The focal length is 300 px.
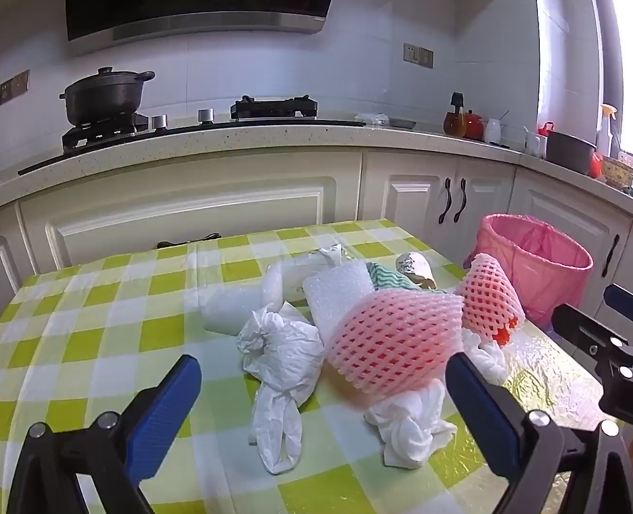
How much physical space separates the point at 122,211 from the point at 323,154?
16.02 inches

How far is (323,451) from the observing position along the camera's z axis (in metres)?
0.192

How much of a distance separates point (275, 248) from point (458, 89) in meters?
1.307

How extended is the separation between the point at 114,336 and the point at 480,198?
3.106 ft

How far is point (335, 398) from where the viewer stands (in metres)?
0.240

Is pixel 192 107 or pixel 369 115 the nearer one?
pixel 192 107

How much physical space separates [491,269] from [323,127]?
1.261ft

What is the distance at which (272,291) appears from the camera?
292 millimetres

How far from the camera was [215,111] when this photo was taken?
934 mm

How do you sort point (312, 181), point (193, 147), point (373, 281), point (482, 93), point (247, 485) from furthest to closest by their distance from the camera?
point (482, 93)
point (312, 181)
point (193, 147)
point (373, 281)
point (247, 485)

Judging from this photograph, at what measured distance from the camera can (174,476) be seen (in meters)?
0.158

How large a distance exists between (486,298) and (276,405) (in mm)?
236

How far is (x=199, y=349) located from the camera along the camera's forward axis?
285 millimetres

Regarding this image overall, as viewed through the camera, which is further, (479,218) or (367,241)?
(479,218)

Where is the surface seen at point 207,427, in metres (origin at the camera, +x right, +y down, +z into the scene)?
(-0.092, 0.139, 0.204)

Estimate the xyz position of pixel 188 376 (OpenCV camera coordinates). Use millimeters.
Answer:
(-48, 44, 98)

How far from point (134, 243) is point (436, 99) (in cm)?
138.3

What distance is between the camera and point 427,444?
155 millimetres

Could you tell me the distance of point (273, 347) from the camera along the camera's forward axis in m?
0.221

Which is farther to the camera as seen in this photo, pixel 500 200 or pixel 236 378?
pixel 500 200

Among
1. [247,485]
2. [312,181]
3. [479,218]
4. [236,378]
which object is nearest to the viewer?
[247,485]

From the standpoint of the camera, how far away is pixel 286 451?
0.588ft

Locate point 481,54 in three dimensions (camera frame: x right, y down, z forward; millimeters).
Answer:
(745, -950, 966)
